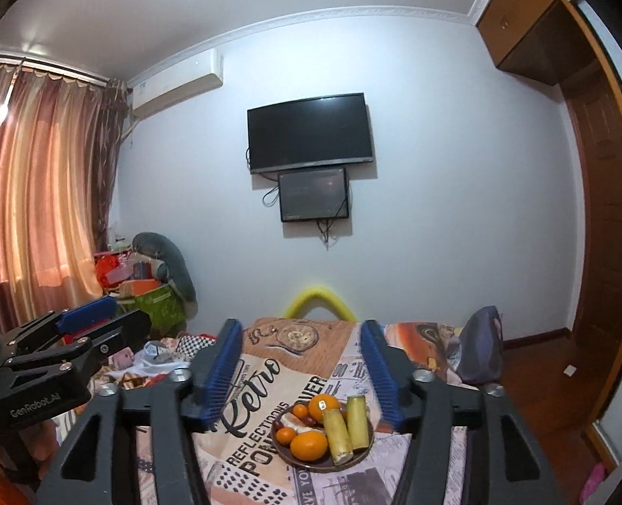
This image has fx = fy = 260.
**What's the range from the camera to the spot at pixel column 153, row 401? Give it in m. Format: JSON**
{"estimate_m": 0.06}

**Tell me which of the spot at pixel column 325, row 328 and the spot at pixel column 318, row 197 is more distant from the lens. Format: JSON**
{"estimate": "spot at pixel column 318, row 197"}

**Work out how far the spot at pixel column 219, row 81 is from the camera's viewpoint. Give it in m. Format: JSON**
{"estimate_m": 1.47}

**At what distance from the camera does the spot at pixel column 142, row 266 appear? Give it in m. Format: JSON**
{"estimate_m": 1.44}

**How far does the spot at pixel column 384, row 215 lie from the point of view of this shot? Give it in m. Format: JSON**
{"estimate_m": 1.45}

**Checking: how far is the spot at pixel column 325, row 328 from the spot at pixel column 153, row 401? Give it in m. Format: JSON**
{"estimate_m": 0.81}

**What's the z-distance of the spot at pixel column 485, row 197 from the camera? Give it in m. Format: JSON**
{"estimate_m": 1.31}

